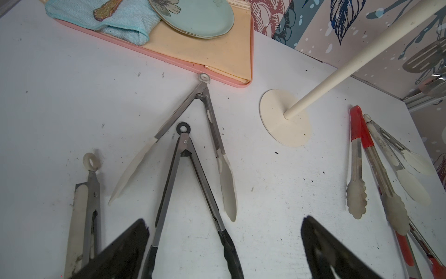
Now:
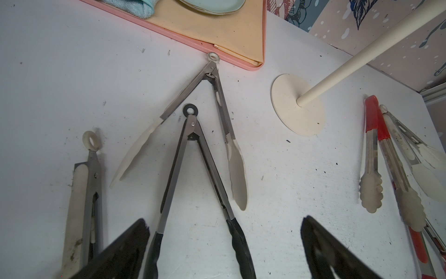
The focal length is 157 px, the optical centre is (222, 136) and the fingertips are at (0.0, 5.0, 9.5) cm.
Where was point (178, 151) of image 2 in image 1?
[171, 168]
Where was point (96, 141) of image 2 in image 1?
[95, 161]
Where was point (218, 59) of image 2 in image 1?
[208, 79]
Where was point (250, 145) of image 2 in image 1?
[241, 159]
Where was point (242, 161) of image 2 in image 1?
[231, 175]
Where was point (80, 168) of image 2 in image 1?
[80, 188]
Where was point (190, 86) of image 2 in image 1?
[183, 106]
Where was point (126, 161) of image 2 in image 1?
[123, 180]
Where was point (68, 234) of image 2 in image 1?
[69, 250]
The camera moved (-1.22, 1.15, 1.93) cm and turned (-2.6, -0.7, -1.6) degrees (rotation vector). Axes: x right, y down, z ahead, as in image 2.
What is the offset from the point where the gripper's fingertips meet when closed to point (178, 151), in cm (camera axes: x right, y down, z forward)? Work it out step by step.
In image 1: (171, 168)
Lens distortion: small
Without the rotation = (171, 168) rotated by (2.6, 0.7, 1.6) degrees = (173, 159)
Disparity in y = 159 − 151 = 8 px, too small to triangulate
Estimated depth ≈ 20.7 cm
Right of the camera = (x − centre x) × depth ÷ focal length = (178 − 222) × 20.7 ÷ 157 = -5.8 cm
Down from the camera = (y − centre y) × depth ÷ focal length = (151 − 136) × 20.7 ÷ 157 = 2.0 cm
From the fingertips = (right, down, depth) − fingertips = (-5.8, 2.0, 20.7) − (0.0, 5.0, 9.5) = (-5.8, -3.0, 11.2) cm
Between the fingers? no
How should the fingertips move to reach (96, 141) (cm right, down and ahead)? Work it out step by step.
In image 1: (95, 161)
Lens distortion: small
Without the rotation = (95, 161) rotated by (2.6, 0.7, 1.6) degrees = (98, 150)
Disparity in y = 150 − 141 = 9 px, too small to triangulate
Estimated depth ≈ 18.5 cm
Right of the camera = (x − centre x) × depth ÷ focal length = (96 − 222) × 18.5 ÷ 157 = -14.8 cm
Down from the camera = (y − centre y) × depth ÷ focal length = (141 − 136) × 18.5 ÷ 157 = 0.6 cm
From the fingertips = (right, down, depth) − fingertips = (-14.8, 0.6, 18.5) − (0.0, 5.0, 9.5) = (-14.8, -4.4, 9.0) cm
Between the fingers? no
